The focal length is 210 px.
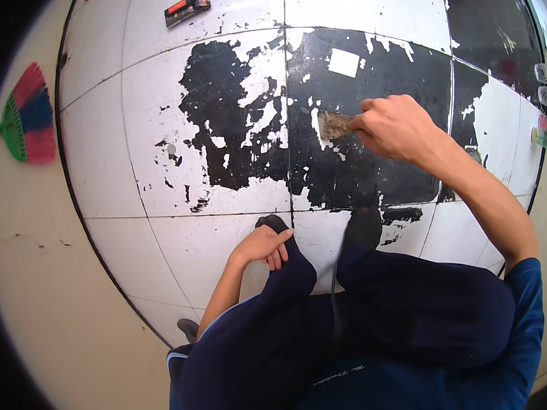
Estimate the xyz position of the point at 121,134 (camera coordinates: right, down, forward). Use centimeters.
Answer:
(-39.9, -17.6, 41.3)

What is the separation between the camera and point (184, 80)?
0.352m

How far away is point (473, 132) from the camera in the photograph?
1.125ft

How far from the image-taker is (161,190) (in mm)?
471

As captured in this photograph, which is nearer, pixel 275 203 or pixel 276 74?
pixel 276 74

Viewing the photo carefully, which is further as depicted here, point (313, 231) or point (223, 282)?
point (313, 231)

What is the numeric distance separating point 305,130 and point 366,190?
193 millimetres

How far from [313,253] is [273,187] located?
0.211 meters

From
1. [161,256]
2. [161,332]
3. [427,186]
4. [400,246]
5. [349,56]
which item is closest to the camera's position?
[349,56]

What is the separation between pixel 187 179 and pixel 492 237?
584 millimetres

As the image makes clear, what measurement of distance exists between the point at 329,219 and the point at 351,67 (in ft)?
1.127

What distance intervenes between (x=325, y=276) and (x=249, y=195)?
1.039 ft

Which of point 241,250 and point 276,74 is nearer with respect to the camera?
point 276,74

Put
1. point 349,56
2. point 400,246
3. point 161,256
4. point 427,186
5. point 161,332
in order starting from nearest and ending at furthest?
1. point 349,56
2. point 427,186
3. point 400,246
4. point 161,256
5. point 161,332

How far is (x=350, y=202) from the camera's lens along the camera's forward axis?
45.7 centimetres

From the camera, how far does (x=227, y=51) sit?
0.322 meters

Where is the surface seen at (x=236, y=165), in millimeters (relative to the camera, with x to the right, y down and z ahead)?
(-79, -82, 434)

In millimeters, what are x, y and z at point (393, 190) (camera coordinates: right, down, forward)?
(283, -33, 439)

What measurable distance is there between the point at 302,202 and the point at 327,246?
0.146 meters

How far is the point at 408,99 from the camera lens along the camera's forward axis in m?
0.189

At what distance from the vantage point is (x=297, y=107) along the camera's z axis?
373mm

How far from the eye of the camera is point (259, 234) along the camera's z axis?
429 mm

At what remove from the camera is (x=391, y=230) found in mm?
496
